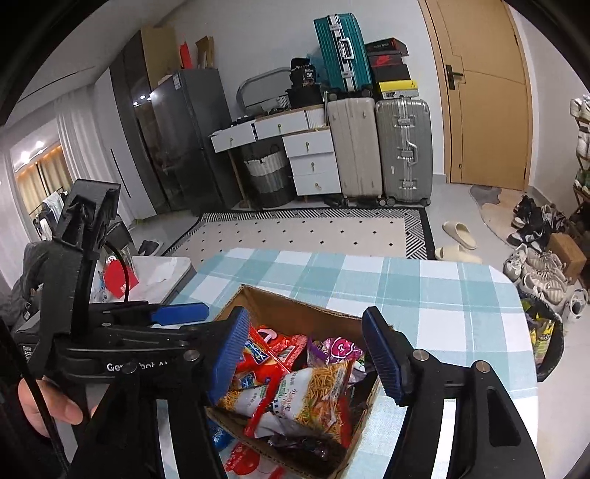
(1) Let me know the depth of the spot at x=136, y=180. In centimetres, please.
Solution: 222.4 cm
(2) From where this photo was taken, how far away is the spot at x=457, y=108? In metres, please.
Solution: 1.253 m
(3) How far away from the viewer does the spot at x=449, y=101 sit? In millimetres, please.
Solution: 1251 mm
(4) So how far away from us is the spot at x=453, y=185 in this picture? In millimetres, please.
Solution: 1654 mm
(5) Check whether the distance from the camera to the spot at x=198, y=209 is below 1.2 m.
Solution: No
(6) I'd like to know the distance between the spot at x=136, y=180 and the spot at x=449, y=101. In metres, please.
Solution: 3.528 m
